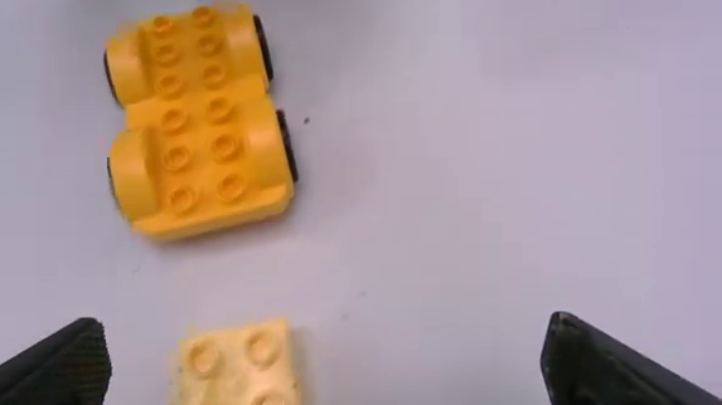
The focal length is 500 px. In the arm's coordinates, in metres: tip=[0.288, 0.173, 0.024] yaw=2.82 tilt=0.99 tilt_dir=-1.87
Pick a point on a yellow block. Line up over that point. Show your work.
Yellow block: pixel (245, 398)
Going straight down, the gripper lands at: (333, 386)
Error right in the image ≈ -0.024 m
Error up in the image ≈ -0.005 m
Image right, in the arm's axes = (cos(yaw), sin(yaw)) = (cos(2.82), sin(2.82)) = (-0.949, 0.316)
Image up, in the arm's axes = (-sin(yaw), cos(yaw)) = (-0.316, -0.949)
Move = error right * image right + error up * image up = -0.024 * (-0.949, 0.316) + (-0.005) * (-0.316, -0.949) = (0.024, -0.003) m
Target = tip + move = (0.288, 0.173) + (0.024, -0.003) = (0.312, 0.170) m
Distance to move = sqrt(0.024^2 + (-0.003)^2) = 0.024 m
Already lined up (within 0.02 m)? 0.024 >= 0.02, so no
